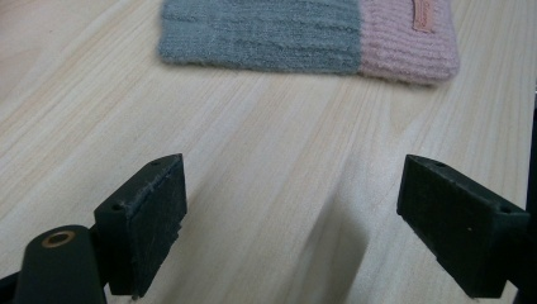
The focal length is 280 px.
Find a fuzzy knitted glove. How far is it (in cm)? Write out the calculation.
Pixel: (304, 36)
Endpoints: (160, 41), (455, 41)
Size in the image = 455 - 160 = 295 px
True size ≈ 15.1 cm
Depth = focal length × true size / size in the image = 280 × 15.1 / 295 = 14.3 cm
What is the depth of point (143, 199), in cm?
6.6
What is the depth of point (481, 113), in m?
0.150
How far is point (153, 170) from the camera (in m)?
0.078
